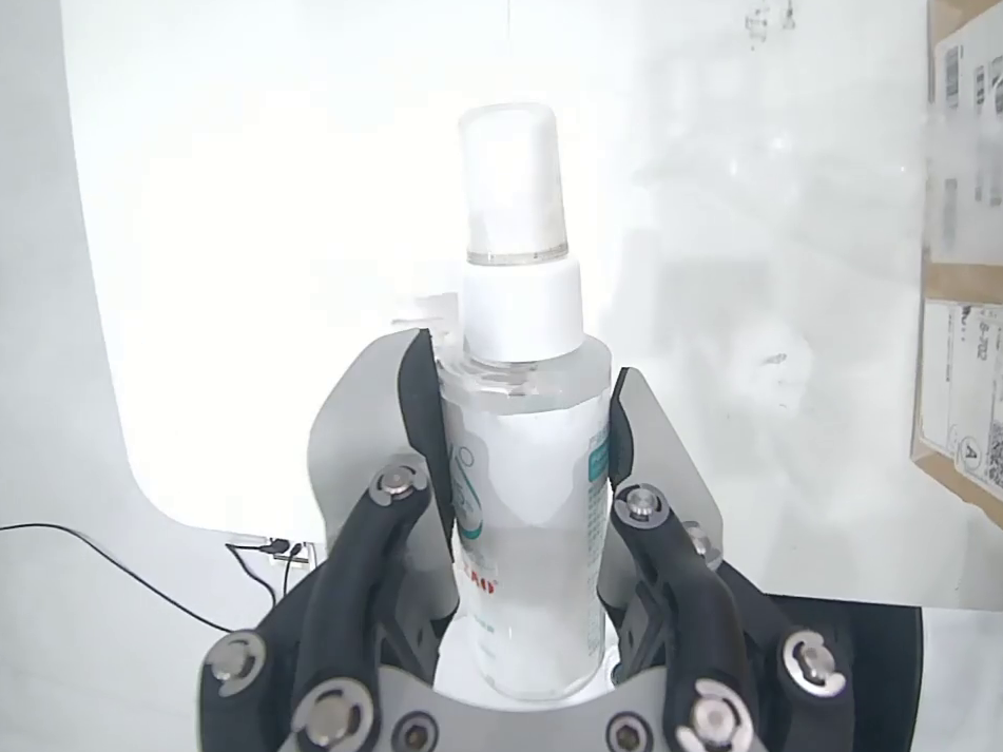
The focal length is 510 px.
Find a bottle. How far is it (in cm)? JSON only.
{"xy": [525, 383], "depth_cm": 10.6}
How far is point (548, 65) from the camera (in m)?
0.251
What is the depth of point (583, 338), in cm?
11.5
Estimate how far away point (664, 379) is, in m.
0.285
